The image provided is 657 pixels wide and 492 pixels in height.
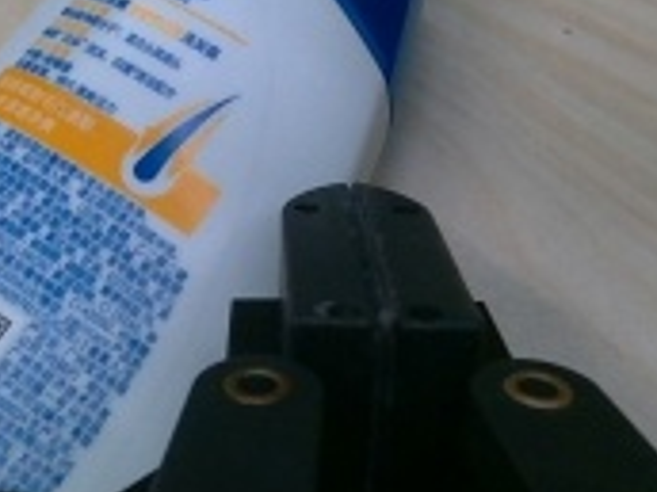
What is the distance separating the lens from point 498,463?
6.6cm

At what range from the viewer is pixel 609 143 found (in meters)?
0.140

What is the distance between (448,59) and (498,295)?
1.75 inches

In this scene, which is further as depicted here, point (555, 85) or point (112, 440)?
point (555, 85)

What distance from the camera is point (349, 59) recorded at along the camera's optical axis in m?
0.118

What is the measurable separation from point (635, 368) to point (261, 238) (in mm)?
66

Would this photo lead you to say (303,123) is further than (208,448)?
Yes

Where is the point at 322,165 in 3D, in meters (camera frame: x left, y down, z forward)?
(0.001, -0.010, 0.098)

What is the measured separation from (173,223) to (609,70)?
3.34 inches

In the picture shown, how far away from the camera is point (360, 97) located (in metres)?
0.115

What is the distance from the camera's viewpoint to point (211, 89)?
108mm

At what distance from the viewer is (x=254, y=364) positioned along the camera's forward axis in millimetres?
73

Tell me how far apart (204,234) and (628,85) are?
0.281 ft

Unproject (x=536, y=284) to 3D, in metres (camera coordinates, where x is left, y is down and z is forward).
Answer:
(-0.032, 0.006, 0.131)

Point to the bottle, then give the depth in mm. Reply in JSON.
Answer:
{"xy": [32, 230], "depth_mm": 98}

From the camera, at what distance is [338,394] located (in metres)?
0.076

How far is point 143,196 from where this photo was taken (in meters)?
0.102
